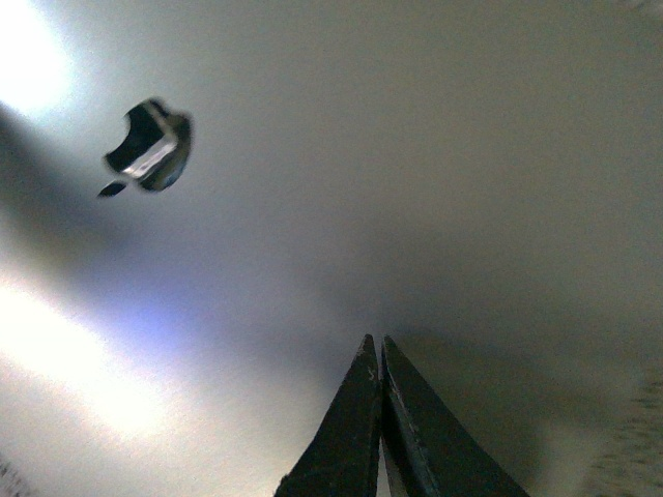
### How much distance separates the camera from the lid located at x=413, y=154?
10.9 cm.

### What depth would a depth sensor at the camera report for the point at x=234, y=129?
Estimated at 11.9 cm.

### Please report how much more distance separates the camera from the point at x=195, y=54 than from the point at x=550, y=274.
Roughly 2.8 cm.

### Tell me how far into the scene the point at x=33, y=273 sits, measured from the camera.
Depth: 12.5 cm.

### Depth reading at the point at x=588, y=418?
Roughly 9.5 cm from the viewpoint.

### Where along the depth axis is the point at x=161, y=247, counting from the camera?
Close to 11.7 cm.

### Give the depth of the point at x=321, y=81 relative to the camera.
Maybe 11.7 cm.

